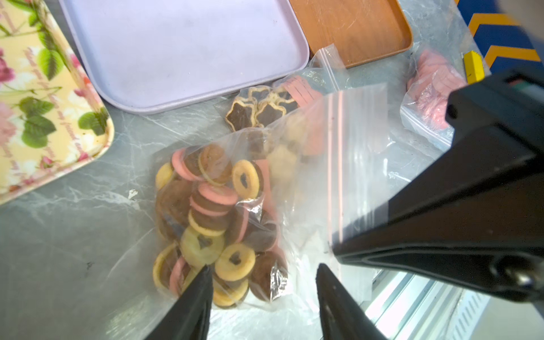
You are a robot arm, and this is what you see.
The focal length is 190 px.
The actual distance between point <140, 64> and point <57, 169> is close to 102 mm.
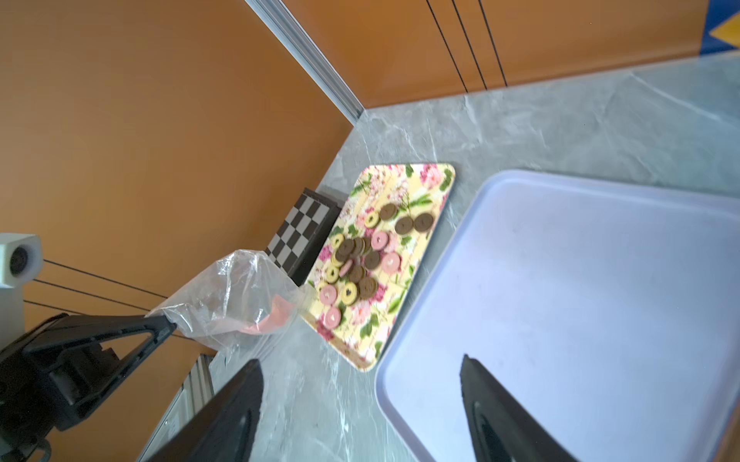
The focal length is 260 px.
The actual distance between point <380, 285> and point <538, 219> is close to 214 mm.
